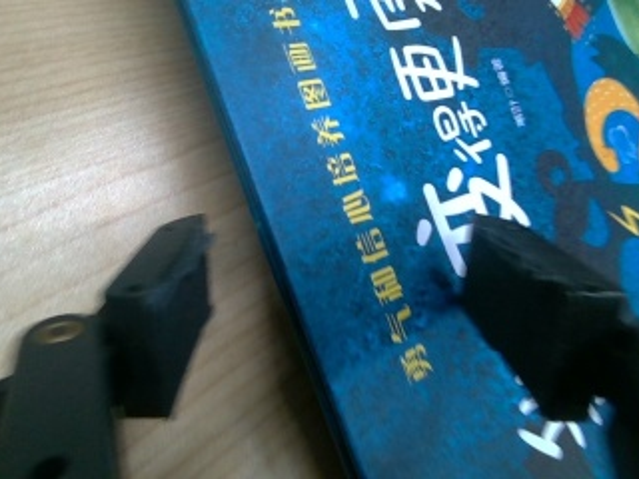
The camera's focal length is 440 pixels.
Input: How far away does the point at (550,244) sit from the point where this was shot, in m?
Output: about 0.085 meters
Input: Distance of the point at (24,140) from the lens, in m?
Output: about 0.095 meters
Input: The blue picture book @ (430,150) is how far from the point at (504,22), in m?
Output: about 0.063 meters
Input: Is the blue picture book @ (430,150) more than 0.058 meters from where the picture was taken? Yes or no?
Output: yes
